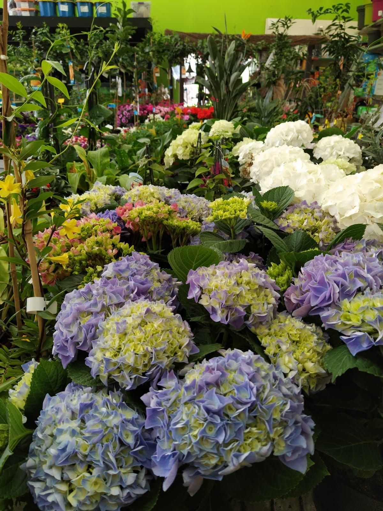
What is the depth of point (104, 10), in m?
5.574
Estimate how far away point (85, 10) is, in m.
5.551
